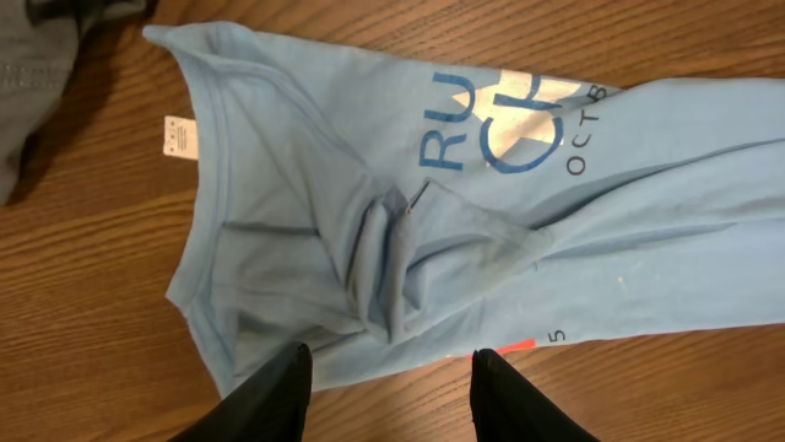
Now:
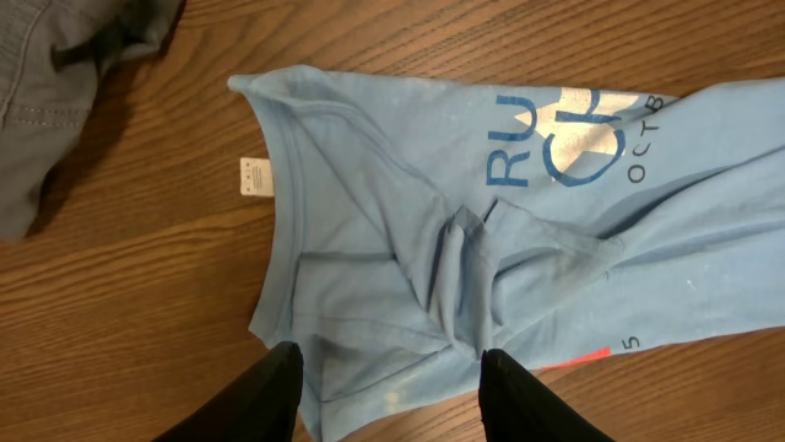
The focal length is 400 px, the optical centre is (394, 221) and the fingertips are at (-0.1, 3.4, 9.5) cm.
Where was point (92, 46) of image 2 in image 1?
[72, 1]
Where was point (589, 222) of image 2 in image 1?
[522, 212]
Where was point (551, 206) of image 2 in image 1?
[485, 193]
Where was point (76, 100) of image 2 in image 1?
[55, 58]
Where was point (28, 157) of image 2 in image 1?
[6, 120]
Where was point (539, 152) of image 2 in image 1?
[475, 136]
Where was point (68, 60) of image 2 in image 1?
[45, 14]
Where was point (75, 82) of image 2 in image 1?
[54, 39]
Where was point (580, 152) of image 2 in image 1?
[517, 139]
